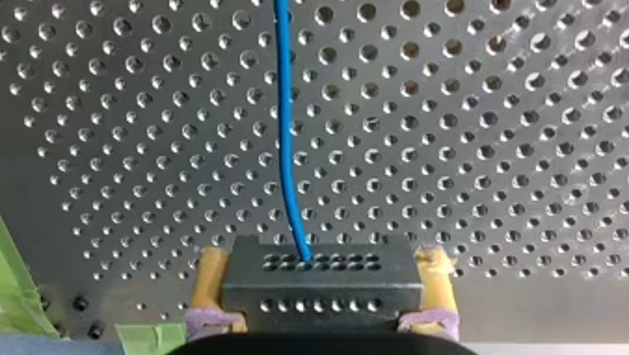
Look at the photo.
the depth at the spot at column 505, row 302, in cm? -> approximately 36.4 cm
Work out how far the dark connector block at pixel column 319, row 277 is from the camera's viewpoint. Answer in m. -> approximately 0.112 m
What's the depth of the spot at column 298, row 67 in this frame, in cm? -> approximately 28.3 cm
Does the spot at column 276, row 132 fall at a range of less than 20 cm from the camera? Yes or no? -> no
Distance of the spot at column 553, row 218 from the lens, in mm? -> approximately 323 mm
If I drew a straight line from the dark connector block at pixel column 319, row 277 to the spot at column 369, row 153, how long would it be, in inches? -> approximately 8.2 in
